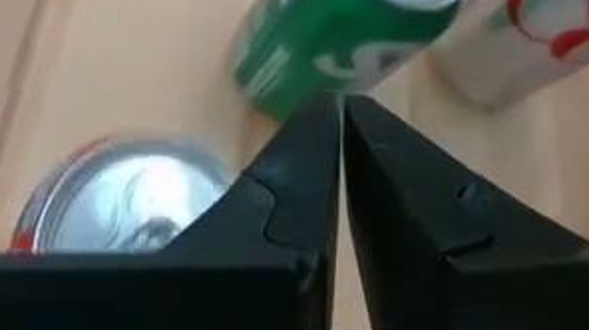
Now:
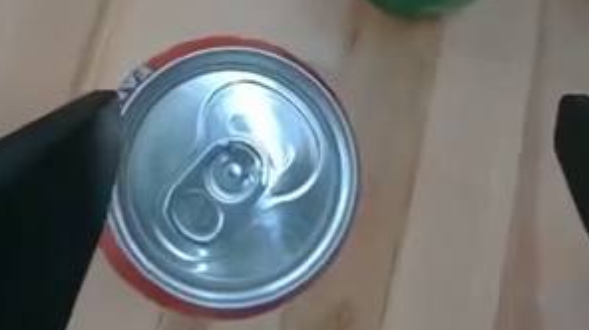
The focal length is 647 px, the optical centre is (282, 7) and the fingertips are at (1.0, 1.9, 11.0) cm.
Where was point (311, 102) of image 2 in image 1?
[216, 176]
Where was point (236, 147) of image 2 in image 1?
[156, 223]
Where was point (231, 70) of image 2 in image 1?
[145, 154]
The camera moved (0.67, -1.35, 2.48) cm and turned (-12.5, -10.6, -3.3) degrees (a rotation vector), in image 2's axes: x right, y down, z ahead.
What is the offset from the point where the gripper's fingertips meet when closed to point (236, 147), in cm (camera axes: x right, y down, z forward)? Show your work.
Match in image 1: (156, 223)
Lens distortion: small
Without the rotation = (156, 223) rotated by (12.5, 10.6, 3.3) degrees = (273, 68)
Disparity in y = 68 - 147 = -79 px
Pixels from centre = 68 - 7 = 61 px
Depth = (focal length · move down - pixels from centre · move ahead) / disparity = (647 · (-1.35) - 61 · 2.48) / (-79) = (-873.45 - 151.28) / (-79) = -1024.73 / (-79) = 13.0 cm
Right of the camera = (x - centre x) · depth / focal length = (236 - 282) · 13.0 / 647 = -0.9 cm
Down from the camera = (y - centre y) · depth / focal length = (147 - 7) · 13.0 / 647 = 2.8 cm
Offset = (right, down, depth) - fingertips = (-0.9, 2.8, 13.0) - (1.0, 1.9, 11.0) = (-1.9, 0.9, 2.0) cm
Between the fingers? no
